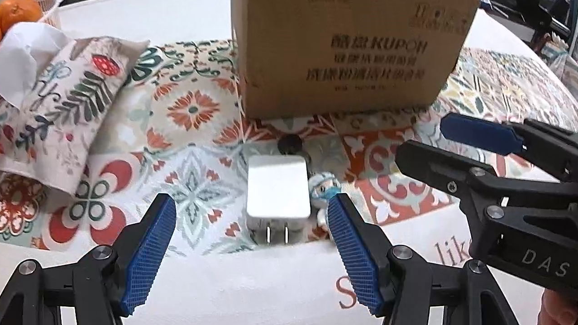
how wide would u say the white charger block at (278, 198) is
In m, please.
0.043 m

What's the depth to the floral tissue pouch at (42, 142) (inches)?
6.9 in

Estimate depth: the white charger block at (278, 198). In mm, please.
188 mm

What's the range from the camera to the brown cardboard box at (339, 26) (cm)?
19.7 cm

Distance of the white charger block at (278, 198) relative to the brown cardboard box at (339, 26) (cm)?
13.6 cm

